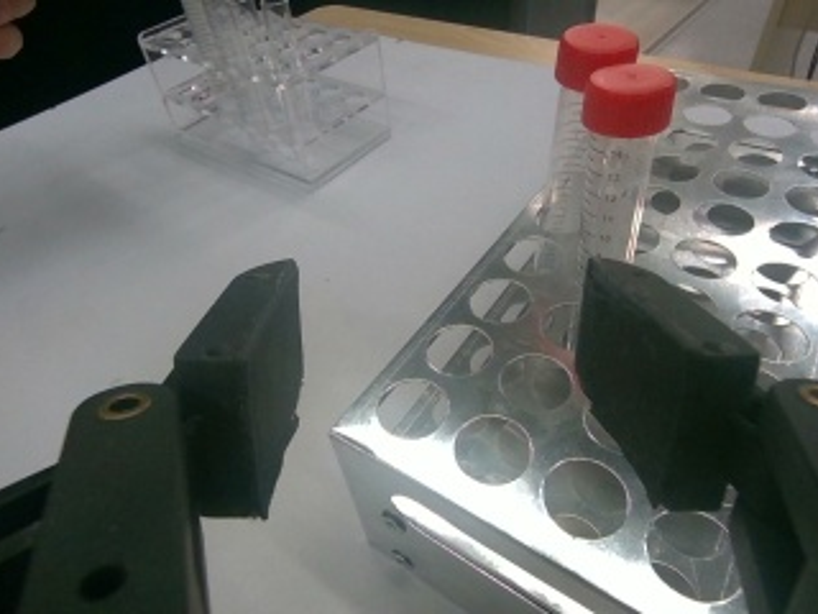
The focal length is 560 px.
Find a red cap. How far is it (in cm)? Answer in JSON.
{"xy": [599, 44], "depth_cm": 14.5}
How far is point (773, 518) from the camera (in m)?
0.07
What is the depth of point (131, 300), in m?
0.30
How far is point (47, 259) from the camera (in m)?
0.33
